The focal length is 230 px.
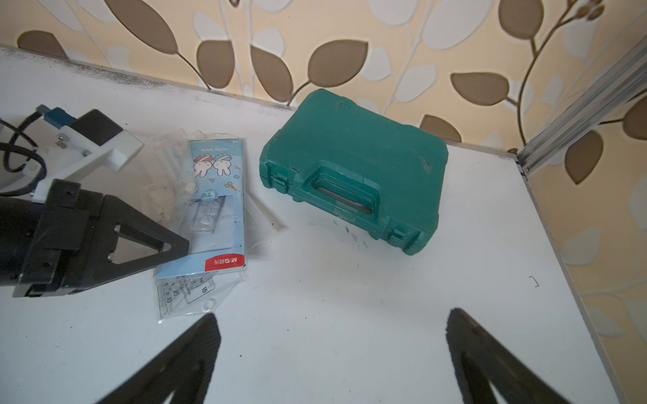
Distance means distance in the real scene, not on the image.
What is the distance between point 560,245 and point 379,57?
1.348 ft

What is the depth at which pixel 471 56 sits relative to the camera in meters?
0.365

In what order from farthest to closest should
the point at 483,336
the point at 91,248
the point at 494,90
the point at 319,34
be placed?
the point at 494,90, the point at 319,34, the point at 91,248, the point at 483,336

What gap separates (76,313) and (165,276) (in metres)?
0.080

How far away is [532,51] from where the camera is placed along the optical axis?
0.349 metres

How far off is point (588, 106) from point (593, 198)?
144 mm

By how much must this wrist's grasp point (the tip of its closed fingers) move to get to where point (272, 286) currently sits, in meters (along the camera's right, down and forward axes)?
(-0.066, 0.045, 0.167)

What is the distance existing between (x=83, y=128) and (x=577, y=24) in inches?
23.64

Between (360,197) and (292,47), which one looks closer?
(360,197)

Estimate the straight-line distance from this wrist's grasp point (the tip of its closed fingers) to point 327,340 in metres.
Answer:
0.173

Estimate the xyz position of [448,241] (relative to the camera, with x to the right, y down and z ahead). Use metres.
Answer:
(0.174, 0.060, 0.331)

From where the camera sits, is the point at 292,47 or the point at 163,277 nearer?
the point at 163,277

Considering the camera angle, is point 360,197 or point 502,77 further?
point 502,77

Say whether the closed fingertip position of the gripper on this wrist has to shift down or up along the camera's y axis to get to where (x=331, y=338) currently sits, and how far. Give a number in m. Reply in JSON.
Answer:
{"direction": "down", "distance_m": 0.091}

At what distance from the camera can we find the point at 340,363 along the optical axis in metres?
0.233

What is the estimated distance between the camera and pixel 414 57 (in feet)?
1.240

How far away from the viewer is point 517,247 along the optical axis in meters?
0.344

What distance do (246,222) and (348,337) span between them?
0.180m

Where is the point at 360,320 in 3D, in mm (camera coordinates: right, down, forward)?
(36, 130, 257)

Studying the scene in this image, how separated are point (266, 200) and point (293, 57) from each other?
0.812 feet

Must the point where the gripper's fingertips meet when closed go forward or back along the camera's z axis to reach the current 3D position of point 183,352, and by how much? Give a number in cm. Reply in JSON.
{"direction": "back", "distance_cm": 2.1}

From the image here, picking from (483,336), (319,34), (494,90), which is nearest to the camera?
(483,336)

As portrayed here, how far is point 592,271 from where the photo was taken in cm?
32.2

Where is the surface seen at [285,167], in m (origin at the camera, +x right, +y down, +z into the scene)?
(-0.056, -0.037, 0.289)

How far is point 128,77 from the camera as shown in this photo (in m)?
0.422

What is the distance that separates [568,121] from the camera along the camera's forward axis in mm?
394

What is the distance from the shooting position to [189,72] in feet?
1.400
